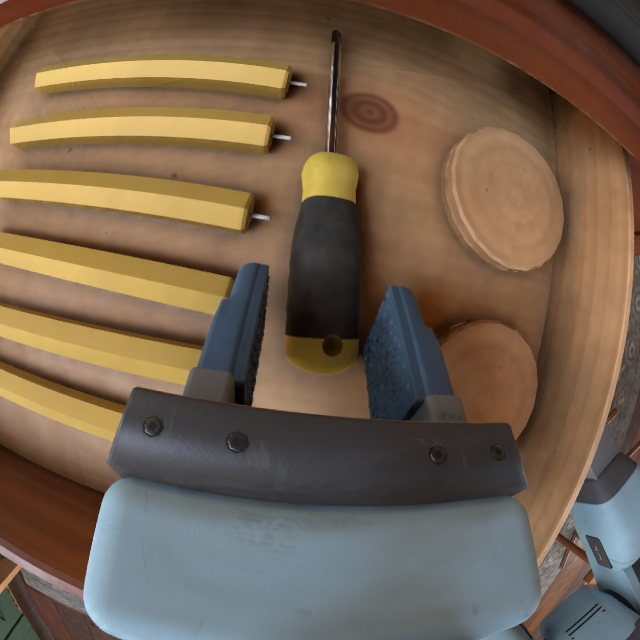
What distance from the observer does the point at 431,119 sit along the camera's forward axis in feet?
0.529

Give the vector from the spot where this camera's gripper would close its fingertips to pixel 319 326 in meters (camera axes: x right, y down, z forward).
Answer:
(-0.001, 0.006, -0.001)

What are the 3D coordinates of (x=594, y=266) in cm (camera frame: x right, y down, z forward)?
(16.2, -3.2, 14.1)

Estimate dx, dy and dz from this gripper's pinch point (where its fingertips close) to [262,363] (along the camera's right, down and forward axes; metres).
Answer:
(-0.030, 0.026, 0.029)

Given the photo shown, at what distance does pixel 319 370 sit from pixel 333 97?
5.44 inches

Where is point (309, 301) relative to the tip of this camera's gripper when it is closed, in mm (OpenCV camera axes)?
(-5, -4, -1)

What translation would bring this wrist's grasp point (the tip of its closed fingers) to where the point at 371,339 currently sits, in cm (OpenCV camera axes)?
(2.1, 1.2, 0.4)

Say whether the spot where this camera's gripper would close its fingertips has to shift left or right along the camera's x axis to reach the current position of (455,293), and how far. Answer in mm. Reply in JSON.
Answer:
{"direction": "right", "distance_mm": 75}

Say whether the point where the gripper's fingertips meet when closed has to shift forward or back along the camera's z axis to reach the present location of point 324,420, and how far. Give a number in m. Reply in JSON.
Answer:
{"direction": "back", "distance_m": 0.065}

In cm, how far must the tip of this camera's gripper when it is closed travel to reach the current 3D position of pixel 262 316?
3.2

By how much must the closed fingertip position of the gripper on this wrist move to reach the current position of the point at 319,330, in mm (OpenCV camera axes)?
(-1, 8, -1)

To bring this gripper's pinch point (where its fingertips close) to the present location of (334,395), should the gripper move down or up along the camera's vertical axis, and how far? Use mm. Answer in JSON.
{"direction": "down", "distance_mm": 43}

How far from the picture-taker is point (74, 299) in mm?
145

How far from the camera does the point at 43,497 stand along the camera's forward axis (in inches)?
4.85

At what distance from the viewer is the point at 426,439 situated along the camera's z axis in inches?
2.64

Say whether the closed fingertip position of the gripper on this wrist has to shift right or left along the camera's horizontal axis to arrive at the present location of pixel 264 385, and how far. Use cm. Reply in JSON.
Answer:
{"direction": "left", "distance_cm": 2.9}

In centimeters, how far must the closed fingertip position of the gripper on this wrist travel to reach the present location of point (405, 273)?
6.0

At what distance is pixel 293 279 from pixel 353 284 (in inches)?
1.00

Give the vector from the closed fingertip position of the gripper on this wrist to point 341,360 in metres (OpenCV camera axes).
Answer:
(0.008, 0.021, 0.002)
